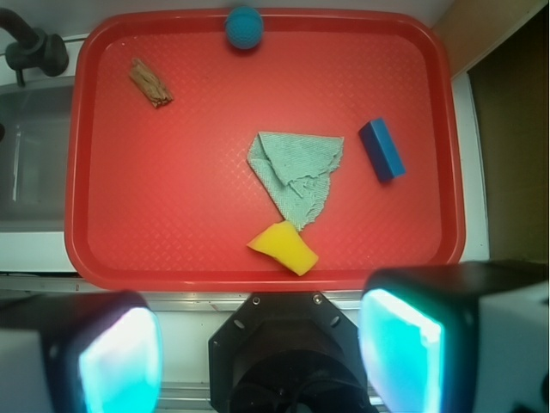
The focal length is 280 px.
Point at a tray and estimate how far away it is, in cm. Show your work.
Position in the image: (172, 190)
Endpoints: (69, 153), (457, 147)
Apparent size = √((457 − 69)² + (153 − 147)²) = 388 px
Real size ≈ 40.7 cm
Depth = focal length × real size / apparent size = 280 × 40.7 / 388 = 29.4 cm
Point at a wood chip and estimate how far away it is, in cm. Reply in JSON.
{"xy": [150, 83], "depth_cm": 29.1}
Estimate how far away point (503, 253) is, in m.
0.280
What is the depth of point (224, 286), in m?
0.274
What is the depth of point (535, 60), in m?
0.216
